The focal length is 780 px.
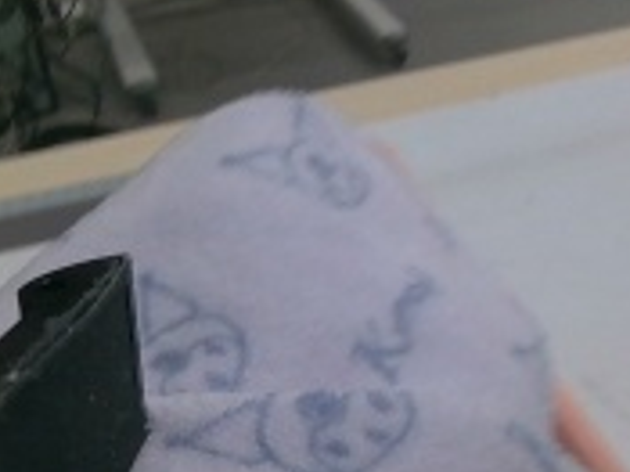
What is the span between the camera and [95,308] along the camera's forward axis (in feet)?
0.28

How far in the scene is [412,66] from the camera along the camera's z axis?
1.81m

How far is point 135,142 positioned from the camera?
1.480 ft

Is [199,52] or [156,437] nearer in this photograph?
[156,437]

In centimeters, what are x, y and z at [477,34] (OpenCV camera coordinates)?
(40.2, -49.7, 192.7)

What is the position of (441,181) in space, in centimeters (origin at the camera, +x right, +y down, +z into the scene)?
(6.3, -2.7, 38.7)

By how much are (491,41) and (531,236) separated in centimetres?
164.4

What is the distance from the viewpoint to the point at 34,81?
63.46 inches

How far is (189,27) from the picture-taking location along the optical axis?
6.537ft

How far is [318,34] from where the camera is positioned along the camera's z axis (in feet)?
6.38

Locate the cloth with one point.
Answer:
[315,408]

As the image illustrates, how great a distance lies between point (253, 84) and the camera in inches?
69.28

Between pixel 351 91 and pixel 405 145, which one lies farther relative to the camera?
pixel 351 91

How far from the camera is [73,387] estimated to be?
3.16 inches

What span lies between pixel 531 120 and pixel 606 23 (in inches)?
67.45

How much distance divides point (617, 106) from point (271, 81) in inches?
54.81

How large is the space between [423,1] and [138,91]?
2.746 ft

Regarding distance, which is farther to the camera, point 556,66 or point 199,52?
point 199,52
